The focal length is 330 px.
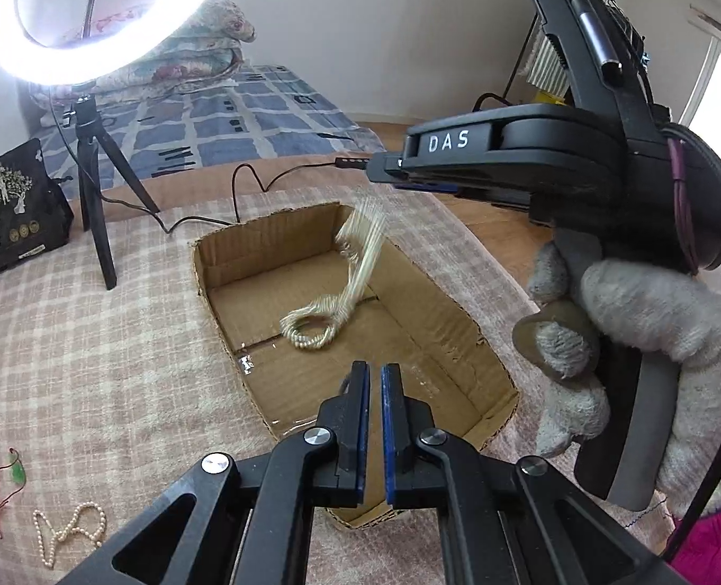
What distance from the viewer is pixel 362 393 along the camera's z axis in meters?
0.100

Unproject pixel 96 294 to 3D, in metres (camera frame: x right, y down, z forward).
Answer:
(-0.282, 0.003, 0.263)

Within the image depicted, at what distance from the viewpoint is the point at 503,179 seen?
9.3cm

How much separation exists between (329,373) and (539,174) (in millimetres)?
228

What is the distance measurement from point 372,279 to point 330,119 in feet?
1.958

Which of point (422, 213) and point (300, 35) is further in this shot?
point (300, 35)

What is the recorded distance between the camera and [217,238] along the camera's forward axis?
0.887 feet

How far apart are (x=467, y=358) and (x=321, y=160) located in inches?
16.21

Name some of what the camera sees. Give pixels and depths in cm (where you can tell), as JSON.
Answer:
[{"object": "checked blanket", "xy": [107, 378], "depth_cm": 21.3}, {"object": "open box", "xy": [484, 347], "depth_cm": 24.8}, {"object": "green bead", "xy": [17, 473]}, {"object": "pearl strand", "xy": [319, 320]}]

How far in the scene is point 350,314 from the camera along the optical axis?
12.22 inches

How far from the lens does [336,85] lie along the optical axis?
141.4 centimetres

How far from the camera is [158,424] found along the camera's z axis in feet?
0.669

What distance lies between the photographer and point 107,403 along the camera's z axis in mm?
199

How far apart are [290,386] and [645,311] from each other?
0.240 m

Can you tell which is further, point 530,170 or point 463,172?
point 463,172

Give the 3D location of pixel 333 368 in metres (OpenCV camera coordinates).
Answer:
(-0.023, 0.064, 0.270)

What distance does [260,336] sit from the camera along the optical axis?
0.899ft

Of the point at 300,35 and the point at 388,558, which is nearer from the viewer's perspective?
the point at 388,558
